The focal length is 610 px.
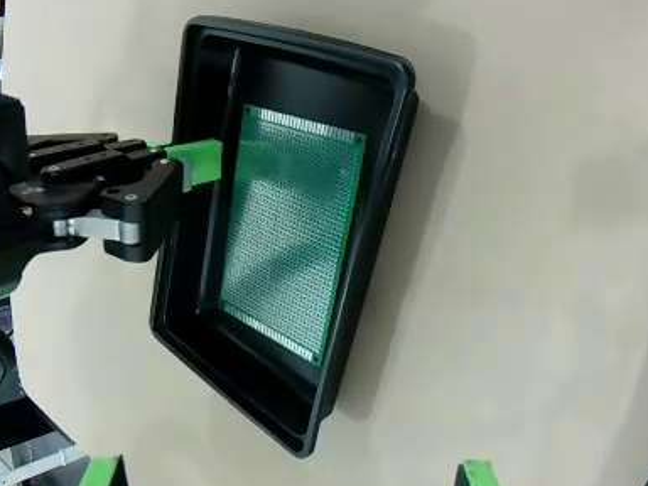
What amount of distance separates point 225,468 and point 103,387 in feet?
0.512

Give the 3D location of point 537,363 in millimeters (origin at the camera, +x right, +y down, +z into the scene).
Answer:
(88, 47, 233)

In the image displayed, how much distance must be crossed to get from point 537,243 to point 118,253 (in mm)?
167

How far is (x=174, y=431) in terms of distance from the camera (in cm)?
41.2

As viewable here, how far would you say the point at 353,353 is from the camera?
29.5 centimetres

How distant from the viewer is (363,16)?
0.868ft

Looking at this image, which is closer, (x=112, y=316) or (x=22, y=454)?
(x=112, y=316)

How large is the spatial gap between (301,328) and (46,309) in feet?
1.080

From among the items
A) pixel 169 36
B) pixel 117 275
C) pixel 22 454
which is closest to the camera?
pixel 169 36

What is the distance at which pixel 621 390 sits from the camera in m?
0.211

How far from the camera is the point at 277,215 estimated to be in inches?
12.34

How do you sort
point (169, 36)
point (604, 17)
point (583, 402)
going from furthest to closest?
1. point (169, 36)
2. point (583, 402)
3. point (604, 17)

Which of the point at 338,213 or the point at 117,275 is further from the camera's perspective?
the point at 117,275

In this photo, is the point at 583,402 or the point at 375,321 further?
the point at 375,321

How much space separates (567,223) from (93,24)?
358 mm

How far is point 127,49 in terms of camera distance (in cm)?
38.5

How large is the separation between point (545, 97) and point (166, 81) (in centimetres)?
23.6

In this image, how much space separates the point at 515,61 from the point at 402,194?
77mm

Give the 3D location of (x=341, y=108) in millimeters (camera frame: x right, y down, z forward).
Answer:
(9, -62, 277)

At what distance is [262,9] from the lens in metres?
0.302

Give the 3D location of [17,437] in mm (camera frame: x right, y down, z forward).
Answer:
(-1258, 784, 2171)

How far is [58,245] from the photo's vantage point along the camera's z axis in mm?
234

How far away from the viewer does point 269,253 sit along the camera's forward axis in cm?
32.1
